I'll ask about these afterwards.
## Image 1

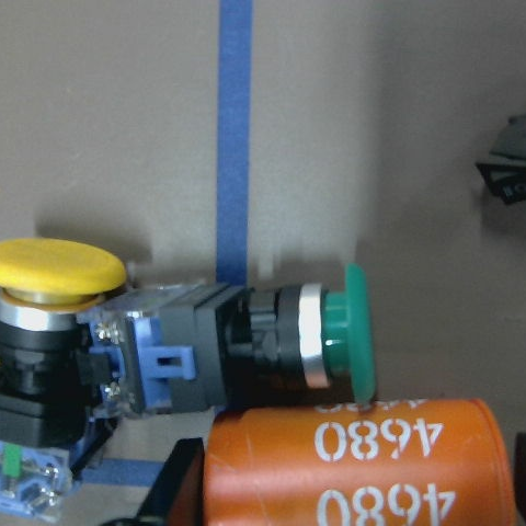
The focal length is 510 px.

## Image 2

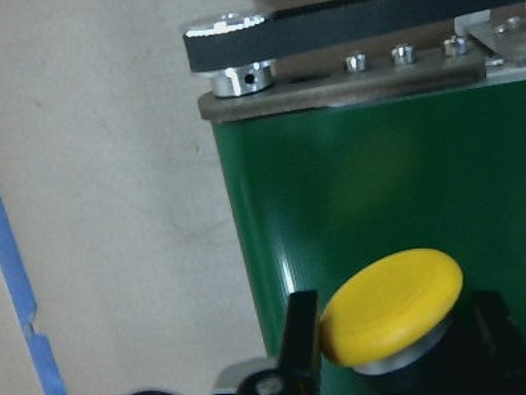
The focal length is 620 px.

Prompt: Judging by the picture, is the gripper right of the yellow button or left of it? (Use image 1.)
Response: Right.

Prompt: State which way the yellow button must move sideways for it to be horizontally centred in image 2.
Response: Left.

